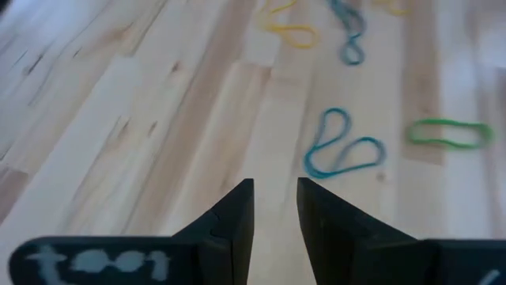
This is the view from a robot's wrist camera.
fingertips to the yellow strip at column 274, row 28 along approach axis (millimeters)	240
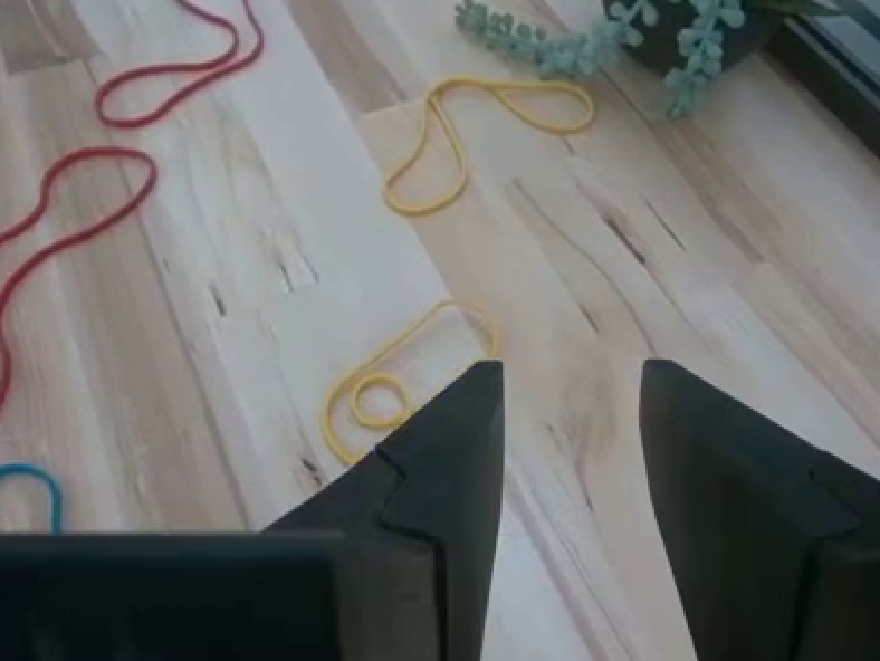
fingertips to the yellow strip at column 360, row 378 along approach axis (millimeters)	137
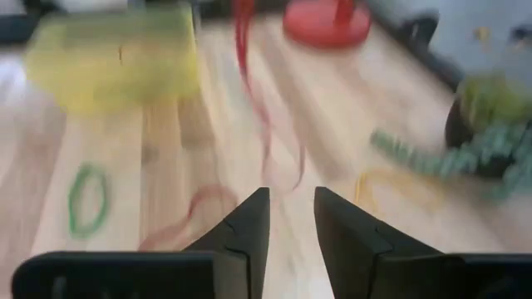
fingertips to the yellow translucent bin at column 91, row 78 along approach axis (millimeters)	210
